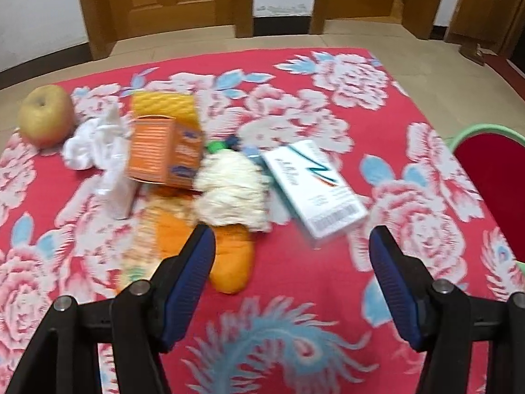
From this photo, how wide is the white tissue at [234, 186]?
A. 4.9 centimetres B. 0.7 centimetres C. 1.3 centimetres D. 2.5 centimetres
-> A
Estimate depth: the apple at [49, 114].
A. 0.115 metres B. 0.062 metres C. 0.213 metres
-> C
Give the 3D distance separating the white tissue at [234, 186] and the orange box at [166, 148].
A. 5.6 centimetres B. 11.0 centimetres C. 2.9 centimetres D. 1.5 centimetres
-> A
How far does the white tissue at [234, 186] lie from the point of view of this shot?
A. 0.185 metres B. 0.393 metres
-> A
